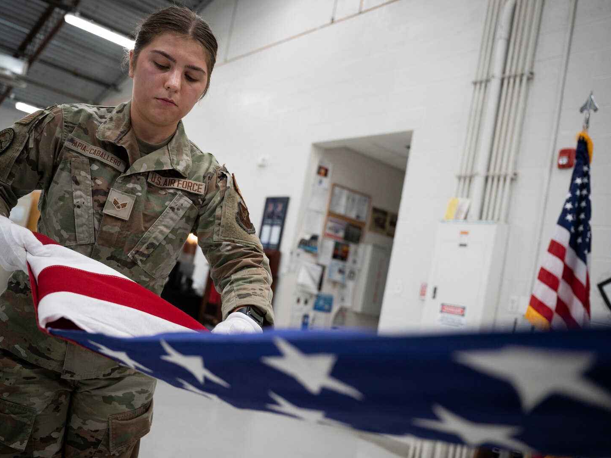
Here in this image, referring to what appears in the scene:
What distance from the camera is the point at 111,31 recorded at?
829cm

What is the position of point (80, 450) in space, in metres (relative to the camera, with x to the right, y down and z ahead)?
(-0.53, 0.52, 1.22)

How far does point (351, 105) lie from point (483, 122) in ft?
5.72

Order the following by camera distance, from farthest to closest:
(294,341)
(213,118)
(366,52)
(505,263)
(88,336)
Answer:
1. (213,118)
2. (366,52)
3. (505,263)
4. (88,336)
5. (294,341)

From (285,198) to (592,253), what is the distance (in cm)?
354

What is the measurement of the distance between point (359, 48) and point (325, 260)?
2.47 metres

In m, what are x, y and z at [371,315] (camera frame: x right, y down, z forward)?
(0.86, 1.14, 6.97)

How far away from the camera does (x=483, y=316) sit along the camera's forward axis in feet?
12.8

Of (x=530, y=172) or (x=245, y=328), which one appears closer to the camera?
(x=245, y=328)

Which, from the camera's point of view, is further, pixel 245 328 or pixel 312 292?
pixel 312 292

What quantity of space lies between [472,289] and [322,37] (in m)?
3.84

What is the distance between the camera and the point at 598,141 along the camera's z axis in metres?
3.71

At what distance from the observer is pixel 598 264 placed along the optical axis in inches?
140

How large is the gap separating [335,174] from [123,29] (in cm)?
674

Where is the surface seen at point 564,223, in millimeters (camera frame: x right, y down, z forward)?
(1556, -32, 3200)

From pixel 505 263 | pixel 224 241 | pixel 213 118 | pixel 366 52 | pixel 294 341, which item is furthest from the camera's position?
pixel 213 118

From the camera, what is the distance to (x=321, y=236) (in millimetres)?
6341

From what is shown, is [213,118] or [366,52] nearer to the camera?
[366,52]

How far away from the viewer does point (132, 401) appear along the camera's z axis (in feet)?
4.26

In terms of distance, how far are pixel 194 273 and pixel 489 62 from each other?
4972mm

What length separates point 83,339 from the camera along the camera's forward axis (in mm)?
872

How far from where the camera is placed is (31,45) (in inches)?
469

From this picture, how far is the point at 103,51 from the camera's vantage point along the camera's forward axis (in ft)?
38.1
